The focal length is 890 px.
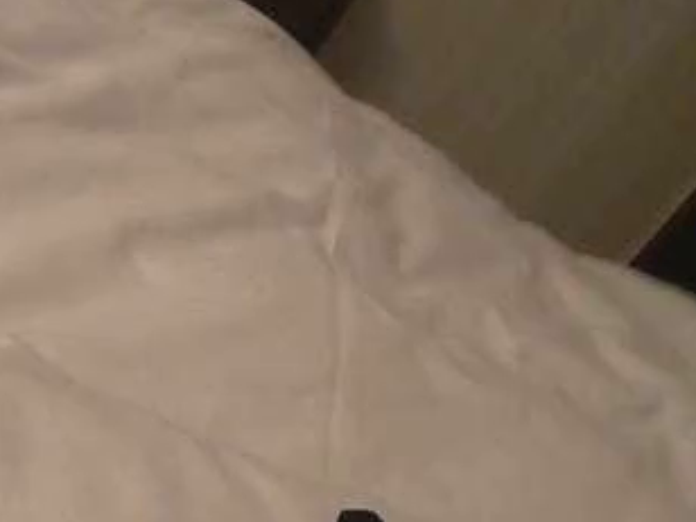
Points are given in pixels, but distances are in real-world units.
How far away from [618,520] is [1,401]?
0.393 metres

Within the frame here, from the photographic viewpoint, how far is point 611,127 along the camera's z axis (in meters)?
3.497

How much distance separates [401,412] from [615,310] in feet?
2.420

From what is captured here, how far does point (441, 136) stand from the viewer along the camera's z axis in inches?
135.85

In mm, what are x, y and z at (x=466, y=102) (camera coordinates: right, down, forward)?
(440, -581, 3428)

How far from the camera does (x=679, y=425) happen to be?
31.65 inches

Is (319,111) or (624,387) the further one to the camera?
(319,111)

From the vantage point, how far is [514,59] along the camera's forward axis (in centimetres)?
338.8

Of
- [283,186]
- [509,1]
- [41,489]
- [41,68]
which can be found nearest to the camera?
[41,489]

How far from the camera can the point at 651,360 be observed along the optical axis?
0.955 meters

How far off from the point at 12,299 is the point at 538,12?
324.4 centimetres

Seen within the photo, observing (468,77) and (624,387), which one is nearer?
(624,387)

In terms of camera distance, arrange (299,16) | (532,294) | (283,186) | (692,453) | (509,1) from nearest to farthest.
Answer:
(283,186) < (692,453) < (532,294) < (299,16) < (509,1)

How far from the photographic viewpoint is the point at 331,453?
1.168 feet

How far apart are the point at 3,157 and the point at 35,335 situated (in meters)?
0.132

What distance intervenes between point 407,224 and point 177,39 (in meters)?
0.271

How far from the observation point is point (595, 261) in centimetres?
154.2

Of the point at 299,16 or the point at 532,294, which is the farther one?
the point at 299,16

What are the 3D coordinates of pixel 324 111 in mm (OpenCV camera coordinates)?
(-27, -161, 1003)

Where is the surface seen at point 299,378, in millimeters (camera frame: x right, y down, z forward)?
(-22, 53, 394)

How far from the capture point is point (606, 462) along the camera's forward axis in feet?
1.967

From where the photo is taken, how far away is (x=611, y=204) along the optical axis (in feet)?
11.810

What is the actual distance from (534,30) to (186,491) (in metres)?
3.297
